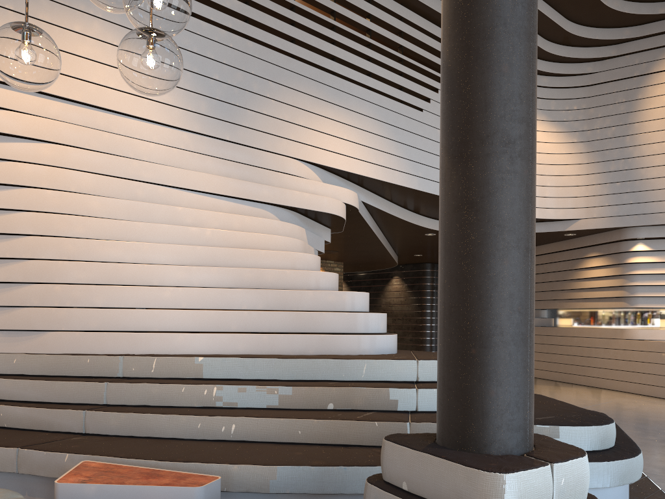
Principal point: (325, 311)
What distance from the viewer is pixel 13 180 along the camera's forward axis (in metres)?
4.25

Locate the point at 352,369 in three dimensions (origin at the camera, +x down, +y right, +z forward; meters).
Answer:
(0.43, 0.20, 4.23)

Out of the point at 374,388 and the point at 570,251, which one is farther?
the point at 570,251

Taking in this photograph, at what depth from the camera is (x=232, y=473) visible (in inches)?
128

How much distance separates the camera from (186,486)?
2.81 m

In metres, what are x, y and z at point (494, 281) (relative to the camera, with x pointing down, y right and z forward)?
(-0.11, 0.63, 2.13)

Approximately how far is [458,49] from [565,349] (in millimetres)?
10078

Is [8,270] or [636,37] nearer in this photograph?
[8,270]

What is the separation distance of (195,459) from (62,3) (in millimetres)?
3648

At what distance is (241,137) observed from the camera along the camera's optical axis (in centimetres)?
555

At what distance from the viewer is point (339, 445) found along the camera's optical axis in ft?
12.3

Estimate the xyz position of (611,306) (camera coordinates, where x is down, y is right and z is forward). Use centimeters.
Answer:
(-9, 497, 996)

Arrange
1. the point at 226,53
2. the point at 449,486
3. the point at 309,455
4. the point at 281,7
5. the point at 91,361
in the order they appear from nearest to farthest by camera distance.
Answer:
the point at 449,486, the point at 309,455, the point at 91,361, the point at 226,53, the point at 281,7

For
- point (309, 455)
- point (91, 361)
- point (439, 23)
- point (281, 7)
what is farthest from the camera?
point (439, 23)

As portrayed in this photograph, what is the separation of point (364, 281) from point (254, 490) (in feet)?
44.9

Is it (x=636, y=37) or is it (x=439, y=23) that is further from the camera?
(x=636, y=37)

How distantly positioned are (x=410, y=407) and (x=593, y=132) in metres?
7.40

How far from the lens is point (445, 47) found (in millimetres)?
2277

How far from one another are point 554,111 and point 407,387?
7.36 meters

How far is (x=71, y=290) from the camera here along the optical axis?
4375 millimetres

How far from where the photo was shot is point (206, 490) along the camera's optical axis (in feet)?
9.36

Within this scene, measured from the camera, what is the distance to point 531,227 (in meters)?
2.19

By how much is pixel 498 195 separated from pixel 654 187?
811cm
